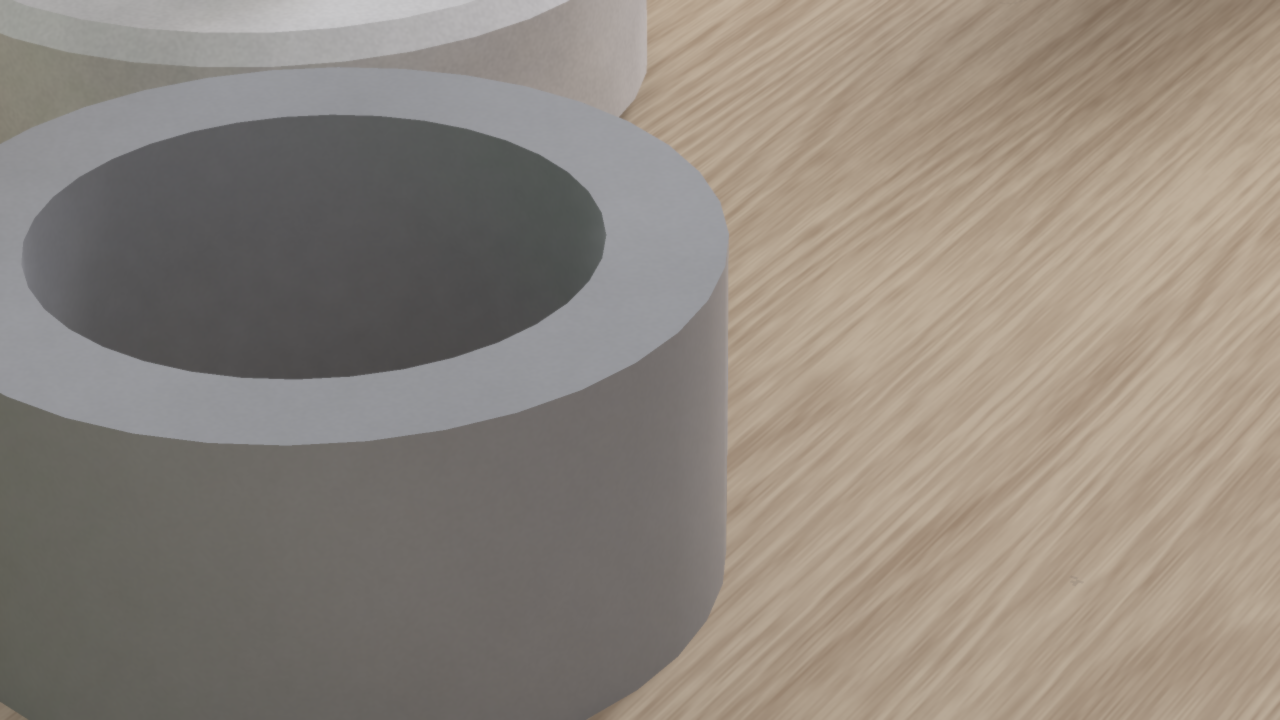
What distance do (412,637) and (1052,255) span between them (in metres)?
0.17

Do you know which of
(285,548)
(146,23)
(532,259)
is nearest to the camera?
(285,548)

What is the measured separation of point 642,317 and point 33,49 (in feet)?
0.52

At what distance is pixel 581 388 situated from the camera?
0.46 m

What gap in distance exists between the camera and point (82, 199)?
51.0 centimetres

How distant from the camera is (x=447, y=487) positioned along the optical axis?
45.2cm

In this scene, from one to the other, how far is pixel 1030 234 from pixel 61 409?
0.20m

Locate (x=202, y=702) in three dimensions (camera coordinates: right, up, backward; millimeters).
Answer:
(-54, -42, -464)

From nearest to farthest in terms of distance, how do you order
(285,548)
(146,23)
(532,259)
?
(285,548) → (532,259) → (146,23)

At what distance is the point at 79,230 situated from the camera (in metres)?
0.51

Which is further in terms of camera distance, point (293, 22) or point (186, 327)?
point (293, 22)

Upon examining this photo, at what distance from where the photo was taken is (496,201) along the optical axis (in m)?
0.52

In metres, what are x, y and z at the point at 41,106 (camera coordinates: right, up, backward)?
(-0.094, 0.040, -0.594)

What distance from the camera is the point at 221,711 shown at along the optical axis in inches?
18.26

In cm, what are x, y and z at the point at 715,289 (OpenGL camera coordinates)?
(1.0, 0.9, -48.0)

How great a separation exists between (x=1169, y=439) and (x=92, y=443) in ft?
0.55

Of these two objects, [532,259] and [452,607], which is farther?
[532,259]

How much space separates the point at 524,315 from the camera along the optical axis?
20.81 inches

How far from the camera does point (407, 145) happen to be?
0.53m

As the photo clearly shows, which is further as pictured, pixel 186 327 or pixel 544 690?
pixel 186 327

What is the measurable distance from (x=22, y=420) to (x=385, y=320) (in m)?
0.09

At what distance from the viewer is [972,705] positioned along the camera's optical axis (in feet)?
1.58

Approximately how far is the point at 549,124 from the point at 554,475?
0.258ft
